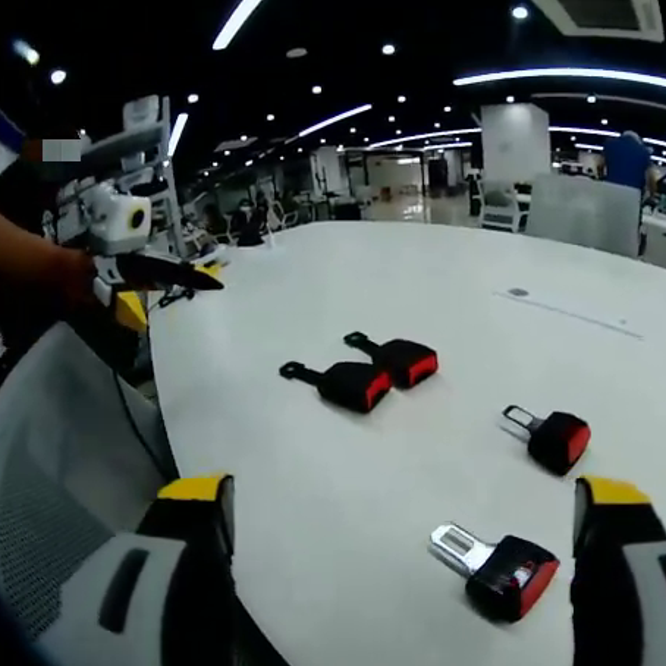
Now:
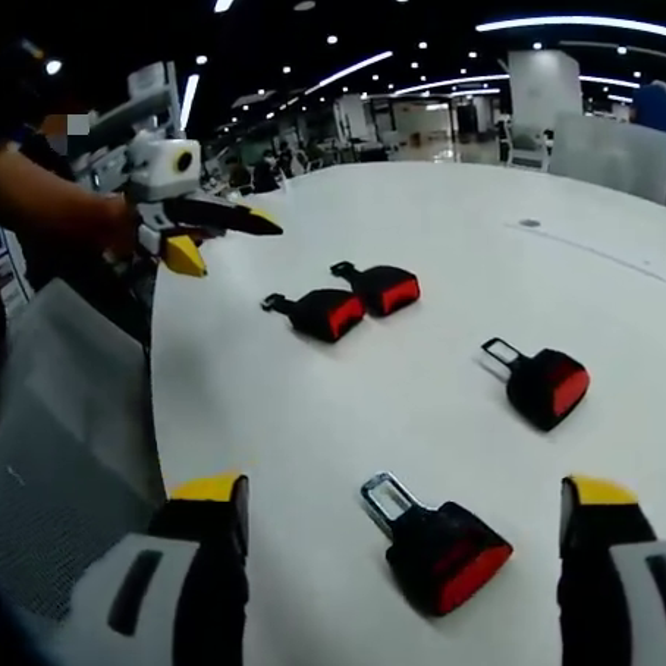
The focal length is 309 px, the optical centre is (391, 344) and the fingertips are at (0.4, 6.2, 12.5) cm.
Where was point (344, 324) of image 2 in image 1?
[375, 397]
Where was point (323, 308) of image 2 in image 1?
[357, 382]
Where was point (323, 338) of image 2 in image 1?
[356, 409]
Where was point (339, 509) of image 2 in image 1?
[409, 555]
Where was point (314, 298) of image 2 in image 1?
[339, 370]
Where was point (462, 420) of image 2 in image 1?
[496, 474]
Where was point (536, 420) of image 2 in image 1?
[553, 468]
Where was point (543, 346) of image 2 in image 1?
[552, 410]
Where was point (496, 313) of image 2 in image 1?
[505, 381]
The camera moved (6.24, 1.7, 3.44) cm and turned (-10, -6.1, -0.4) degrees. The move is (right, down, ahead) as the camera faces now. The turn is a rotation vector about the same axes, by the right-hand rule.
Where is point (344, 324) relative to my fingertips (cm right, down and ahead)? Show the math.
Match in image 1: (375, 397)
Lens distortion: small
Without the rotation = (375, 397) rotated by (10, 6.1, 0.4) degrees = (408, 343)
Parallax in x = 408 - 344 = 64 px
Pixels from centre = 408 - 391 = 17 px
Depth = (focal length * move right - pixels from centre * move ahead) / parallax = (309 * 6.24 - 17 * 3.44) / 64 = (1928.16 - 58.48) / 64 = 1869.68 / 64 = 29.2 cm
Right of the camera = (x - centre x) * depth / focal length = (344 - 391) * 29.2 / 309 = -4.4 cm
Down from the camera = (y - centre y) * depth / focal length = (324 - 344) * 29.2 / 309 = -1.9 cm
From the fingertips = (right, down, depth) - fingertips = (-4.4, -1.9, 29.2) - (0.4, 6.2, 12.5) = (-4.8, -8.1, 16.7) cm
Between the fingers? no
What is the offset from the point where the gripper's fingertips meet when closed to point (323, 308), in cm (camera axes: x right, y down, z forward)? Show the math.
Match in image 1: (357, 382)
Lens distortion: small
Without the rotation = (357, 382) rotated by (10, 6.1, 0.4) degrees = (390, 328)
Parallax in x = 390 - 323 = 67 px
Pixels from centre = 390 - 391 = -1 px
Depth = (focal length * move right - pixels from centre * move ahead) / parallax = (309 * 6.24 - (-1) * 3.44) / 67 = (1928.16 - (-3.44)) / 67 = 1931.6 / 67 = 28.8 cm
Right of the camera ~ -6.5 cm
Down from the camera ~ -3.4 cm
From the fingertips = (right, down, depth) - fingertips = (-6.5, -3.4, 28.8) - (0.4, 6.2, 12.5) = (-6.9, -9.6, 16.3) cm
Between the fingers? no
